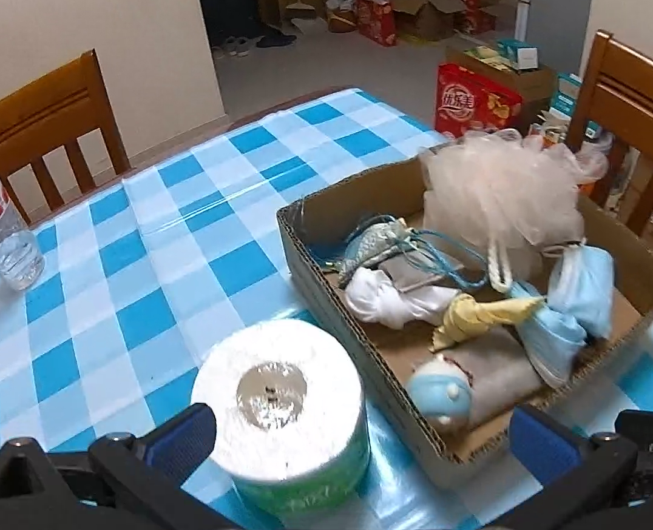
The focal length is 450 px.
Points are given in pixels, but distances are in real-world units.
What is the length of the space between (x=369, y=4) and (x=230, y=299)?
3.06 m

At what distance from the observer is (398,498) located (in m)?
0.28

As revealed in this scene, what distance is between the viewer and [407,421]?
0.871 feet

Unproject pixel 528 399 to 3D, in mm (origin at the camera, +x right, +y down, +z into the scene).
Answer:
(151, 100, 304)

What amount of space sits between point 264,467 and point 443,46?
10.422 ft

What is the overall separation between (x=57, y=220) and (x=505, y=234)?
1.860 ft

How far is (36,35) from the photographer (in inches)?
56.16

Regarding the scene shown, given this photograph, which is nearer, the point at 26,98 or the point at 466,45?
the point at 26,98

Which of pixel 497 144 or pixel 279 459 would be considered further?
pixel 497 144

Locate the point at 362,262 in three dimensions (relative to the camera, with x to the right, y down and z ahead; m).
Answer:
(0.030, -0.002, 0.377)

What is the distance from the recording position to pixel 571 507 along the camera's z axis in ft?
0.19

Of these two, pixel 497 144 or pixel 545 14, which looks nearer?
pixel 497 144

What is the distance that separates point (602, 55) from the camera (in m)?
0.58

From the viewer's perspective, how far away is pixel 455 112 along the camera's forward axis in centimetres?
182.3

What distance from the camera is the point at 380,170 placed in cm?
40.5

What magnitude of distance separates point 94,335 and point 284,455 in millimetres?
290

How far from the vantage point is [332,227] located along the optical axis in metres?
0.42

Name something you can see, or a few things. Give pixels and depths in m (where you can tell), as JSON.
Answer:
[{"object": "toilet paper roll", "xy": [284, 402], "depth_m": 0.236}, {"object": "small blue-and-white plush", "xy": [442, 390], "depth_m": 0.271}, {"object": "blue face mask", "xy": [581, 281], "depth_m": 0.317}, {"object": "shallow cardboard box", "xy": [308, 251]}, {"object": "yellow cloth", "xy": [484, 318], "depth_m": 0.314}, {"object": "pale bath pouf", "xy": [502, 190], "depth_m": 0.323}]
